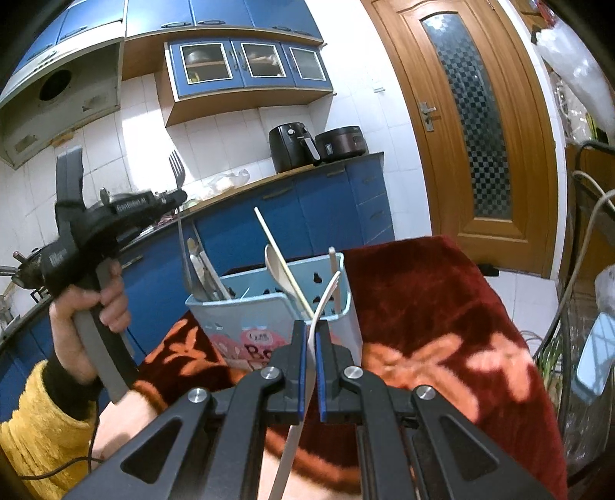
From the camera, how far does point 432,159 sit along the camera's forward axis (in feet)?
3.795

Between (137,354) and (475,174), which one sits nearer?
(137,354)

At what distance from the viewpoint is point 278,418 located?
6.8 cm

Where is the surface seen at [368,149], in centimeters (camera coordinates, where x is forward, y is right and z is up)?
(143.3, 41.4, 80.1)

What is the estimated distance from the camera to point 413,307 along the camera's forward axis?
29.0 cm

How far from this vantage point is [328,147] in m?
1.331

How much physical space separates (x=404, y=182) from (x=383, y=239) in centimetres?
41.3

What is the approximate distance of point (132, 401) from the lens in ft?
0.807

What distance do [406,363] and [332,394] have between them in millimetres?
201

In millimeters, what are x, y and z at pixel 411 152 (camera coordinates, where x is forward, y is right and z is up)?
(1231, 639, 709)

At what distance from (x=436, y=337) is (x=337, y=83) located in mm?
1716

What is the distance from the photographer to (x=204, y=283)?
11.51 inches

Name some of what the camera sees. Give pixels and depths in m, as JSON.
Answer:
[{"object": "pale blue perforated plastic caddy", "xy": [235, 323], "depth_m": 0.238}, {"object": "red floral-clothed worktop", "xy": [431, 315], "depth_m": 0.267}, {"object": "slim white plastic utensil", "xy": [327, 296], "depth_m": 0.142}]

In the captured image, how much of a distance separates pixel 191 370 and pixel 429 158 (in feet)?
4.882

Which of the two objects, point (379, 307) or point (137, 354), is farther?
point (137, 354)

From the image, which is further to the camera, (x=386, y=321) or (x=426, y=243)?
(x=426, y=243)

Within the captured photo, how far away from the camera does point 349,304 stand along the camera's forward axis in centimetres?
22.3

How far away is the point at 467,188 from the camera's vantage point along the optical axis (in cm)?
108.9
